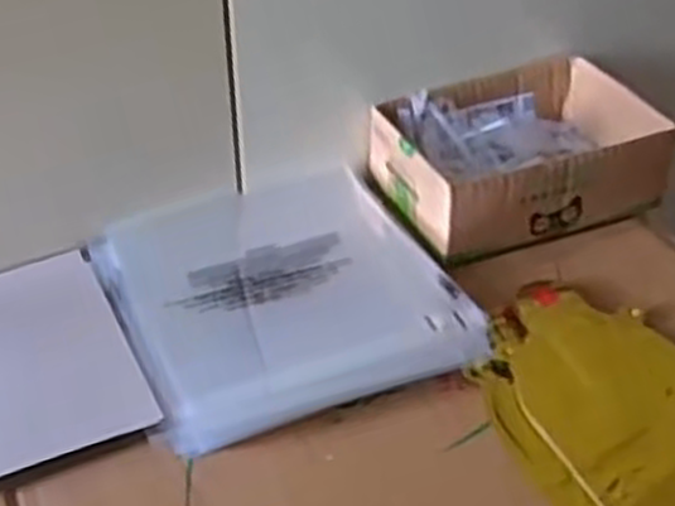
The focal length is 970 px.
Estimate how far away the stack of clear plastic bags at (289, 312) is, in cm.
66.8
